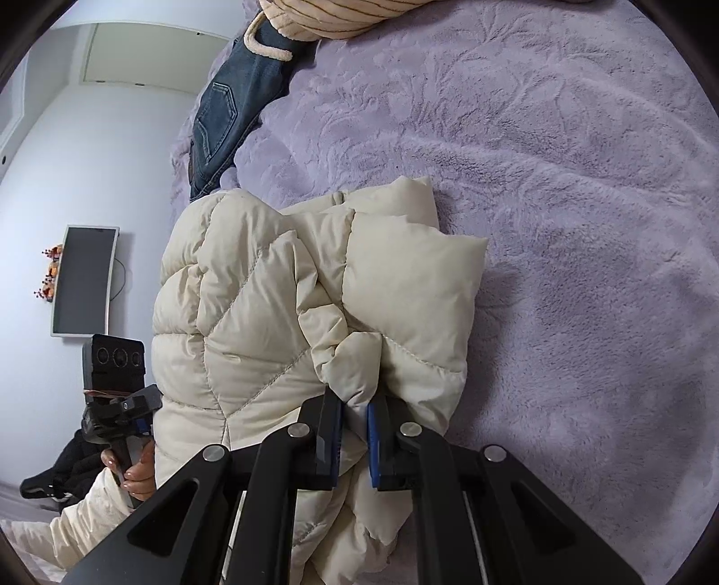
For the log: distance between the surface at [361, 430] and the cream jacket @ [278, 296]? 6.4 cm.
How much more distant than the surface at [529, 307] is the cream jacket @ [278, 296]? 2.5 cm.
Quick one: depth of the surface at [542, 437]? 7.5 cm.
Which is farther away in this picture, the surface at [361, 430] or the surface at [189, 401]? The surface at [189, 401].
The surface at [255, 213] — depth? 11.3 cm.
